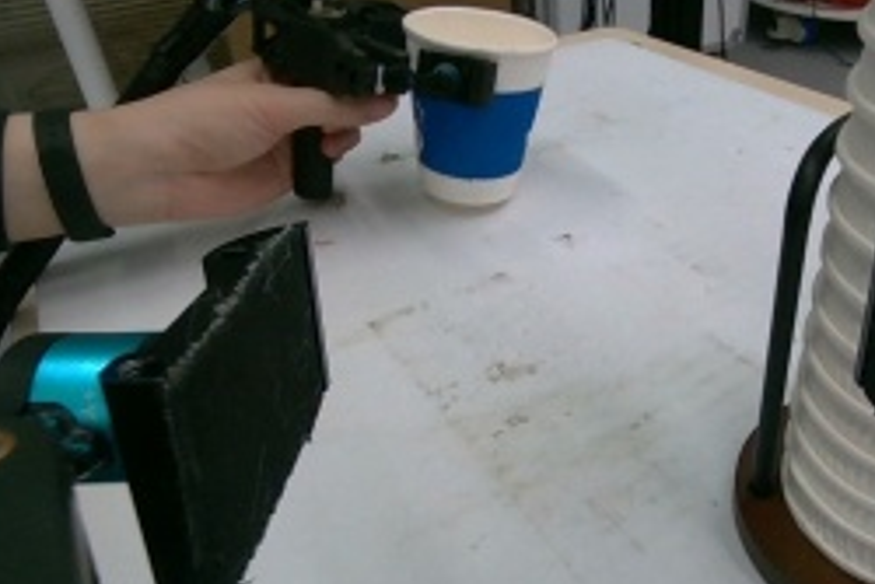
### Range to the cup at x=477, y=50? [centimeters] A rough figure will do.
Roughly 37 centimeters.

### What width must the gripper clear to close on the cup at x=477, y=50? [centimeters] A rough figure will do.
I'd estimate 7 centimeters.

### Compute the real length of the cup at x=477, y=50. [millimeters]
108 millimeters or so.

